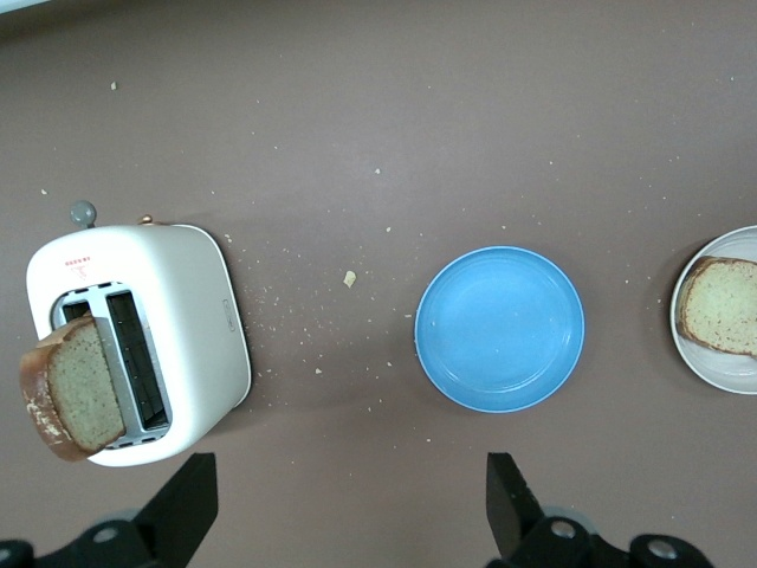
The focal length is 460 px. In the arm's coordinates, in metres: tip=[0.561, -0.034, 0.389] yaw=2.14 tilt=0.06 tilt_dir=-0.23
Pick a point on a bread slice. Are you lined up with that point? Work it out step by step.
Bread slice: pixel (66, 383)
Going straight down, the gripper lands at: (389, 296)
Offset right in the image ≈ -0.248 m
Offset up in the image ≈ -0.033 m
Image right, in the arm's axes = (cos(yaw), sin(yaw)) = (cos(2.14), sin(2.14)) = (-0.539, 0.842)
Image up, in the arm's axes = (-sin(yaw), cos(yaw)) = (-0.842, -0.539)
Move = offset right × image right + offset up × image up = -0.248 × (-0.539, 0.842) + (-0.033) × (-0.842, -0.539) = (0.161, -0.191) m
Target = tip + move = (0.561, -0.034) + (0.161, -0.191) = (0.722, -0.225) m
Length of the move = √(0.161² + (-0.191)²) = 0.250 m
Lined up (within 0.02 m)? 0.250 ≥ 0.02, so no
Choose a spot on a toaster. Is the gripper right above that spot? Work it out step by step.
Toaster: pixel (154, 284)
Going straight down, the gripper lands at: (389, 296)
Offset right in the image ≈ -0.202 m
Offset up in the image ≈ 0.038 m
Image right, in the arm's axes = (cos(yaw), sin(yaw)) = (cos(2.14), sin(2.14)) = (-0.539, 0.842)
Image up, in the arm's axes = (-sin(yaw), cos(yaw)) = (-0.842, -0.539)
Move = offset right × image right + offset up × image up = -0.202 × (-0.539, 0.842) + 0.038 × (-0.842, -0.539) = (0.077, -0.191) m
Target = tip + move = (0.561, -0.034) + (0.077, -0.191) = (0.638, -0.225) m
Length of the move = √(0.077² + (-0.191)²) = 0.206 m
Lined up (within 0.02 m)? 0.206 ≥ 0.02, so no
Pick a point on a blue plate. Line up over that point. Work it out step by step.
Blue plate: pixel (500, 314)
Going straight down, the gripper lands at: (389, 296)
Offset right in the image ≈ 0.134 m
Offset up in the image ≈ -0.023 m
Image right, in the arm's axes = (cos(yaw), sin(yaw)) = (cos(2.14), sin(2.14)) = (-0.539, 0.842)
Image up, in the arm's axes = (-sin(yaw), cos(yaw)) = (-0.842, -0.539)
Move = offset right × image right + offset up × image up = 0.134 × (-0.539, 0.842) + (-0.023) × (-0.842, -0.539) = (-0.053, 0.125) m
Target = tip + move = (0.561, -0.034) + (-0.053, 0.125) = (0.508, 0.091) m
Length of the move = √((-0.053)² + 0.125²) = 0.136 m
Lined up already (within 0.02 m)? 0.136 ≥ 0.02, so no
